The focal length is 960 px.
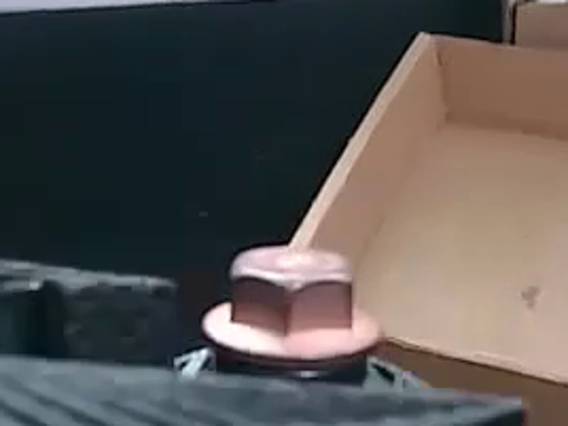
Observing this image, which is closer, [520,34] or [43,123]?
[520,34]

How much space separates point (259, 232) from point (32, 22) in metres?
0.218

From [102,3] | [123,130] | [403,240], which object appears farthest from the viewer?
[102,3]

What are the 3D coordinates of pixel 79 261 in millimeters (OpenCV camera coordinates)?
(-79, 19, 375)

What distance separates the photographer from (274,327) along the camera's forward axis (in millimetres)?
114

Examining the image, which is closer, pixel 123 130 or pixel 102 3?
pixel 123 130

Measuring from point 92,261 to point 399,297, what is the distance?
12.1 centimetres

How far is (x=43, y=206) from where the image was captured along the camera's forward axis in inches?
15.90

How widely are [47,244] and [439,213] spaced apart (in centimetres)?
15.5

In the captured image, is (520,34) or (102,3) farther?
(102,3)

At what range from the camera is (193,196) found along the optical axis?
1.305ft

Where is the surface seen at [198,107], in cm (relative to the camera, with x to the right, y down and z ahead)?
(-4.0, -4.9, 44.4)

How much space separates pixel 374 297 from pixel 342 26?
0.188 meters

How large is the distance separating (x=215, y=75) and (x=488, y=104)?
137 mm

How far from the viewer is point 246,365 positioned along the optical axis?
0.371ft

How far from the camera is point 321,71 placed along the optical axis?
1.491 ft

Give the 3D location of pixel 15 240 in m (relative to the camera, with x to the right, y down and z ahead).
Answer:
(-0.108, 0.011, 0.389)

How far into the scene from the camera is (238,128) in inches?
16.91

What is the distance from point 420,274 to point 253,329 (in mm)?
235

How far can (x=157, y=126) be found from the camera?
436 mm

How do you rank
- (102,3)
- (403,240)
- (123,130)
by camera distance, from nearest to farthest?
(403,240)
(123,130)
(102,3)

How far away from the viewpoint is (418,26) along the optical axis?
0.473m

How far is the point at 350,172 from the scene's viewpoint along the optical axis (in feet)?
1.083
